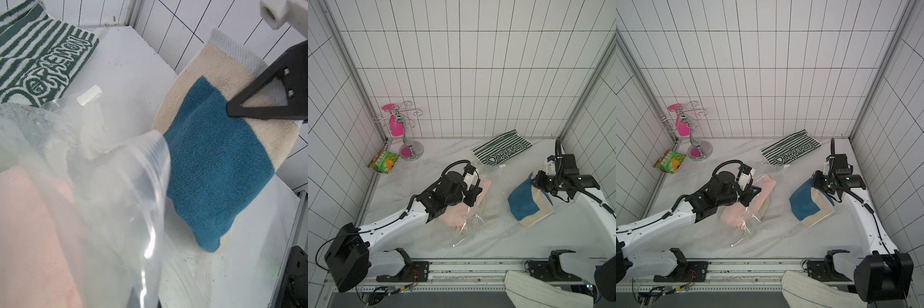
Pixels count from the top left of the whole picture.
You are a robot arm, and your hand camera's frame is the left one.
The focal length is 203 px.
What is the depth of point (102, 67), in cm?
47.2
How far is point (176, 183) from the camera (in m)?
0.28
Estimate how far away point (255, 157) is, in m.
0.24
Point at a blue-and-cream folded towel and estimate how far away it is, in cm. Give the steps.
Pixel: (211, 166)
Edges: (162, 102), (268, 181)
Size in pixels = sqrt((268 - 162)**2 + (181 - 102)**2) = 132 px
Real size ~ 17.9 cm
Distance from the camera = focal length * real size / size in pixels = 203 * 17.9 / 132 = 27.5 cm
